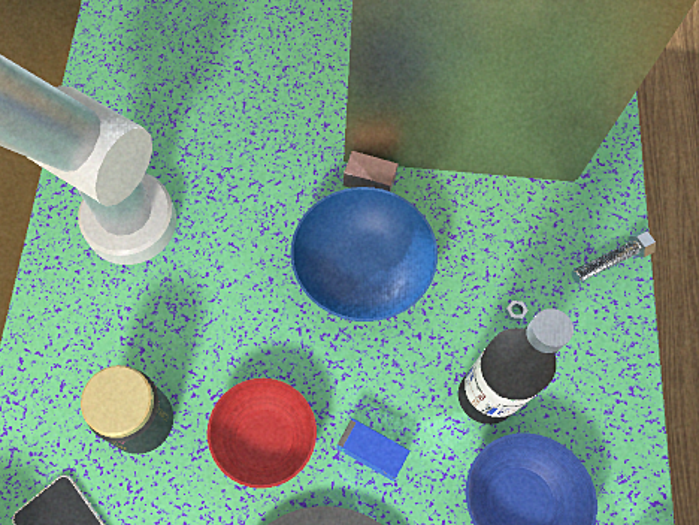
Could you work out the distance between the bolt at pixel (616, 256) and the spot at pixel (223, 129)? (in millimeters)
Approximately 475 mm.
Say how far the jar at pixel (127, 409) is from the block at pixel (369, 172). (in millimeters)
Approximately 379 mm.
Guess how far the block at pixel (369, 172) is from the lens. (in millimeters)
Approximately 839 mm.
